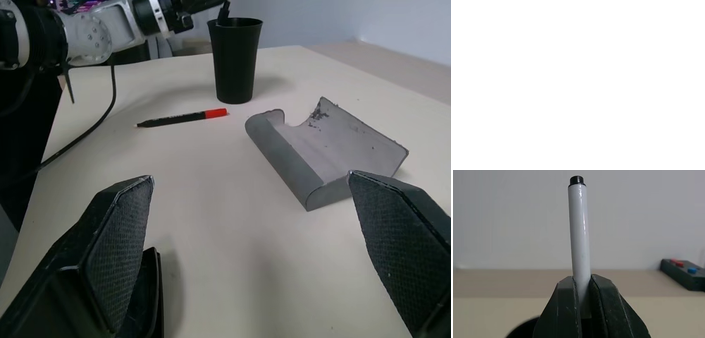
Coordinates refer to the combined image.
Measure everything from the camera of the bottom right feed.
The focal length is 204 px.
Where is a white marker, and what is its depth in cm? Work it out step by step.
Position in the image: (578, 230)
Edges: (576, 176), (583, 300)
Apparent size = √((583 - 576)² + (300 - 176)²) = 124 px
Real size ≈ 5.8 cm
Depth = focal length × real size / apparent size = 204 × 5.8 / 124 = 9.5 cm
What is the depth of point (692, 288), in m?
0.509
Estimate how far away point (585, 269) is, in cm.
9.1
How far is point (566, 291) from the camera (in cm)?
7.6
